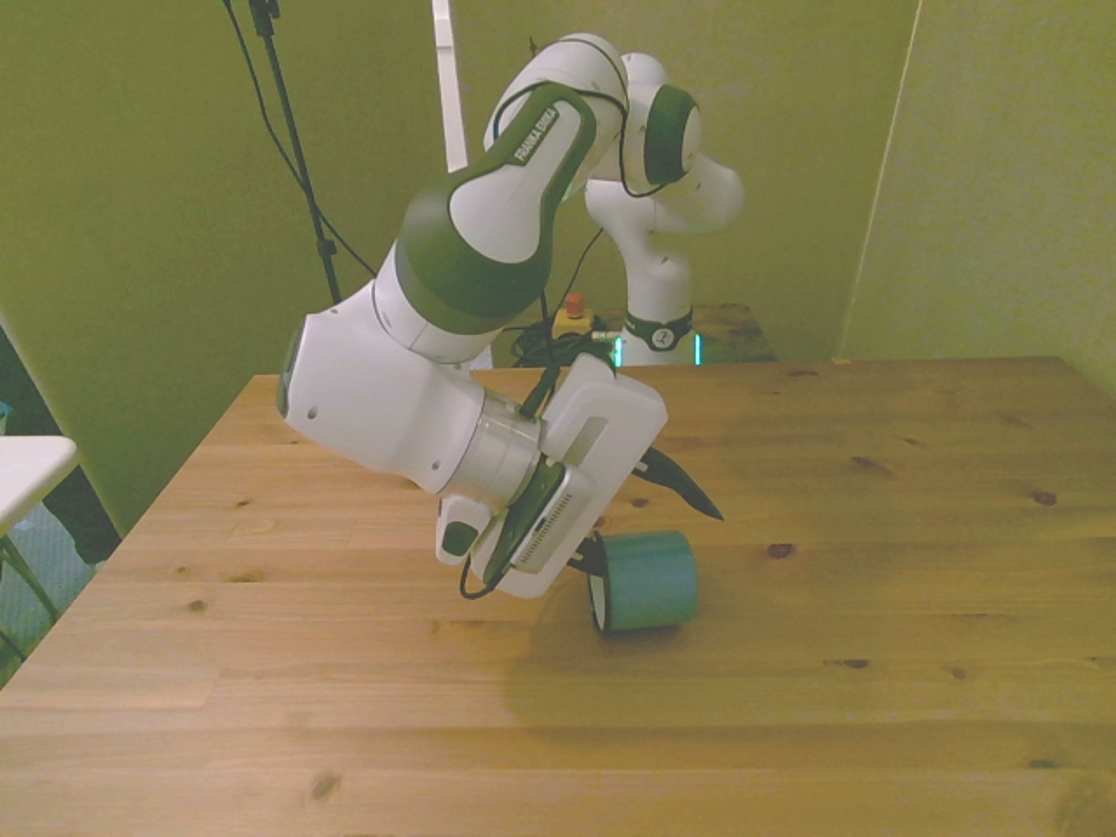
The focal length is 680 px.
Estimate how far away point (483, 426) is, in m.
0.47
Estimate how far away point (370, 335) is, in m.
0.46
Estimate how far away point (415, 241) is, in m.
0.42
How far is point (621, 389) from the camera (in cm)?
48.1
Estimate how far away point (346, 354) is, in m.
0.44
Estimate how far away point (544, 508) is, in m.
0.52
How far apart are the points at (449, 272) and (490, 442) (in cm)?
11.8
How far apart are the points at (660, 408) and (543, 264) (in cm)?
13.4
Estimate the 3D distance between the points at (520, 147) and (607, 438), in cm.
21.6
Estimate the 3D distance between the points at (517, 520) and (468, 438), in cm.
9.5
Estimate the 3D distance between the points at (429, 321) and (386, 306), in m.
0.04
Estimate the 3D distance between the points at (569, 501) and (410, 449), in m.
0.13
